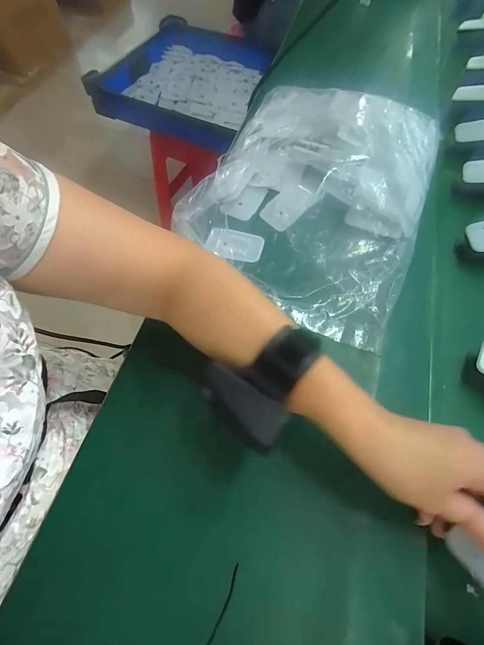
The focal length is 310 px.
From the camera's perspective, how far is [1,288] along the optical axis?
0.18m

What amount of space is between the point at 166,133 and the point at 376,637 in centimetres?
100.3

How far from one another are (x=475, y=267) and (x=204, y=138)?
71.7 centimetres

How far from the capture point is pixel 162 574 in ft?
0.84

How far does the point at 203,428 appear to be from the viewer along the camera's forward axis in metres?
0.31

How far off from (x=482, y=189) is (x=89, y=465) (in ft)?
1.82

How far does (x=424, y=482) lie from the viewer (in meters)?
0.19

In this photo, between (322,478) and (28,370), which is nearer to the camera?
(28,370)

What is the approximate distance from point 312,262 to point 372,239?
0.08 meters

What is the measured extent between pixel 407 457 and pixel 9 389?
24.2 centimetres

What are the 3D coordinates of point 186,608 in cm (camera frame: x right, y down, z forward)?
(-4.3, 22.4, 24.5)

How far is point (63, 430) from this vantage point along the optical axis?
295 mm

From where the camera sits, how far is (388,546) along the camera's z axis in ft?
0.84

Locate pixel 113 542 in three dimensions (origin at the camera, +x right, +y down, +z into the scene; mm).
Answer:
(-108, 185, 264)

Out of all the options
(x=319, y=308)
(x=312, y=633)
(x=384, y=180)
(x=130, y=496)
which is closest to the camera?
(x=312, y=633)

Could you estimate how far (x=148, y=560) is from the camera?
10.31 inches

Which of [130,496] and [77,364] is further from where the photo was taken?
[77,364]

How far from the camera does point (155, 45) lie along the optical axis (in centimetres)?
93.1

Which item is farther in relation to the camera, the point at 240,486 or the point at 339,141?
the point at 339,141

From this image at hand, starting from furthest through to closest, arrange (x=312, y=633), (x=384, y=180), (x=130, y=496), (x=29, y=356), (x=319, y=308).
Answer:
(x=384, y=180) > (x=319, y=308) > (x=130, y=496) > (x=312, y=633) > (x=29, y=356)

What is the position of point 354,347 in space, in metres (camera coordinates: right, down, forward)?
(0.113, 0.025, 0.315)

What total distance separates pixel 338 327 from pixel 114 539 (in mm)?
283

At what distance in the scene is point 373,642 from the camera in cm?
22.9
